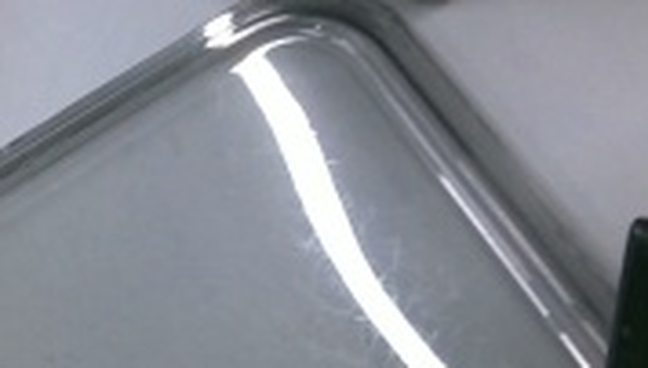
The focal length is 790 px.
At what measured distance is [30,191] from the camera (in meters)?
0.19

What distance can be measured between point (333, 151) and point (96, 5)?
77 millimetres

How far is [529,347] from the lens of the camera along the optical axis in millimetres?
164

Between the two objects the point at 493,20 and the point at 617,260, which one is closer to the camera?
the point at 617,260

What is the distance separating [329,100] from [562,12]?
0.182 ft

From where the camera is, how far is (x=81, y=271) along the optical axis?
0.18 metres

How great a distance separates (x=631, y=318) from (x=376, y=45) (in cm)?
11.3

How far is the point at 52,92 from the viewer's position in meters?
0.20

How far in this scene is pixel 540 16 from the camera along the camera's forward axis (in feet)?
0.63

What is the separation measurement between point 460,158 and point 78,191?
0.09m

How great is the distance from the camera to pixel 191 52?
0.641ft

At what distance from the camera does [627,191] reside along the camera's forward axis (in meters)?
0.17

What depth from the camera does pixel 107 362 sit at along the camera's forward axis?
17.0 cm

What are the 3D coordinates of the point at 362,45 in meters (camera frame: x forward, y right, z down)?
(0.191, 0.008, -0.032)

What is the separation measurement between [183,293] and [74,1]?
0.289ft

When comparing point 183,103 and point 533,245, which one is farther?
point 183,103

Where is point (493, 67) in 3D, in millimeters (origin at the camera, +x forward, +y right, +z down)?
(188, 37, -26)

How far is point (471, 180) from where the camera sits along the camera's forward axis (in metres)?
0.18

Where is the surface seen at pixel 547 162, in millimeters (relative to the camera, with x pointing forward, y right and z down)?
(179, 47, -5)
